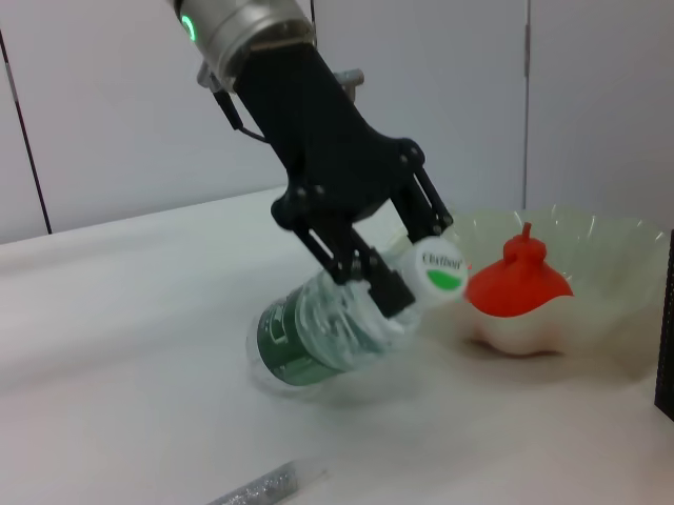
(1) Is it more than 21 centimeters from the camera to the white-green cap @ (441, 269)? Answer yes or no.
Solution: Yes
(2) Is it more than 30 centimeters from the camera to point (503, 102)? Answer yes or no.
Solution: Yes
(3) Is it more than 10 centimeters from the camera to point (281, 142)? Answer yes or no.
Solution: Yes
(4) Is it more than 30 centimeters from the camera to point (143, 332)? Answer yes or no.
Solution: Yes
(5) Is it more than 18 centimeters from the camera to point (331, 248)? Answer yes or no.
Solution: Yes
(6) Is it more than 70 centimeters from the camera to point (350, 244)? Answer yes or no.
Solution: No
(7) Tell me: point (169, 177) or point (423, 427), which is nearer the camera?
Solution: Point (423, 427)
